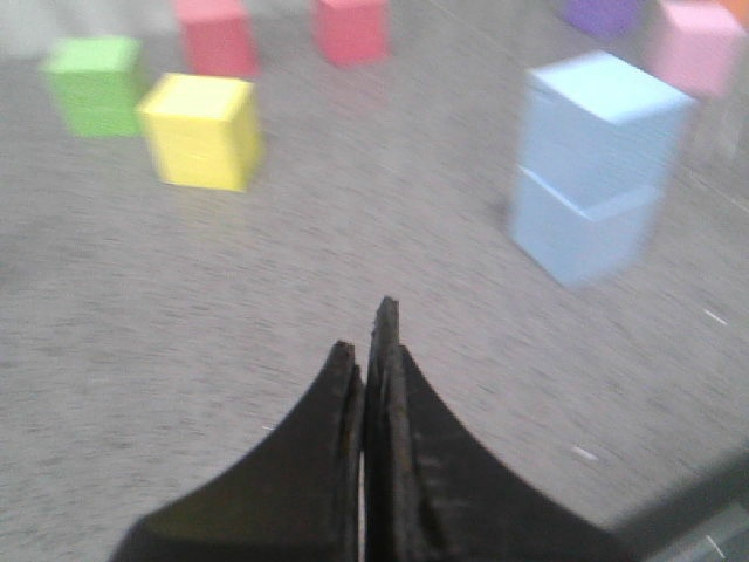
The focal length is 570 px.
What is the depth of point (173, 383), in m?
0.318
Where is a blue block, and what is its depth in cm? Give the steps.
Pixel: (581, 245)
Edges: (510, 222), (645, 240)
Span in the image = √((645 - 510)² + (240 - 222)²) = 136 px
True span ≈ 8.7 cm
Distance = focal length · true span / span in the image = 570 · 8.7 / 136 = 36.5 cm
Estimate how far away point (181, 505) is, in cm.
6.2
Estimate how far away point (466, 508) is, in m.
0.064
